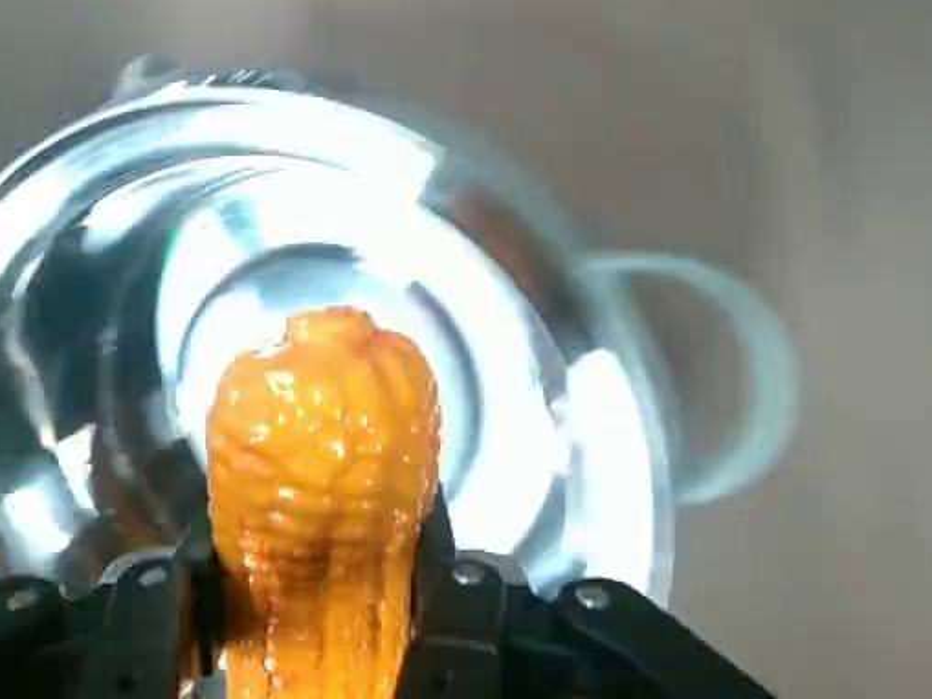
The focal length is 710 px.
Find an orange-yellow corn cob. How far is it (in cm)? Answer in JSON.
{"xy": [321, 454], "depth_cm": 11.1}
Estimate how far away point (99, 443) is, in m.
0.237
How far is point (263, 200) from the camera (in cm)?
21.8
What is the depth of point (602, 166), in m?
0.300
